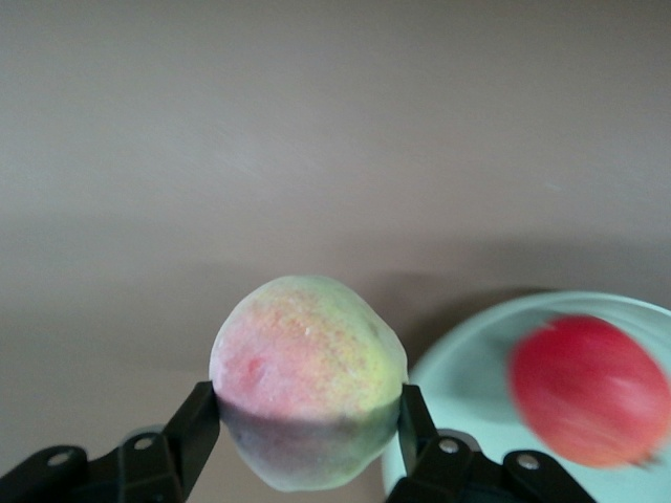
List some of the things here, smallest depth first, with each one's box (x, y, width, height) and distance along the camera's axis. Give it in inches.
- red fruit: [508, 315, 163, 152]; 7.8 in
- light green bowl: [382, 291, 289, 212]; 10.4 in

